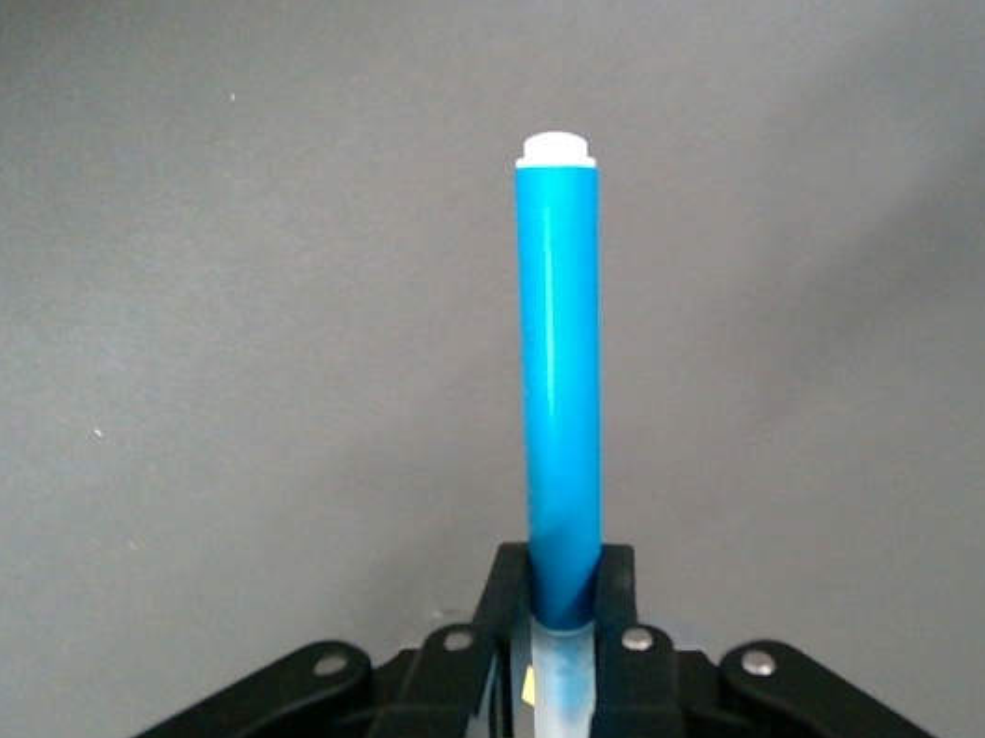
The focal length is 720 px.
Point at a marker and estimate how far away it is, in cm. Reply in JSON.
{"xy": [557, 172], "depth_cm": 12.8}
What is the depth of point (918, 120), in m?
0.32
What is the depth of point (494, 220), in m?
0.32
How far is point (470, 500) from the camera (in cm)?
34.7
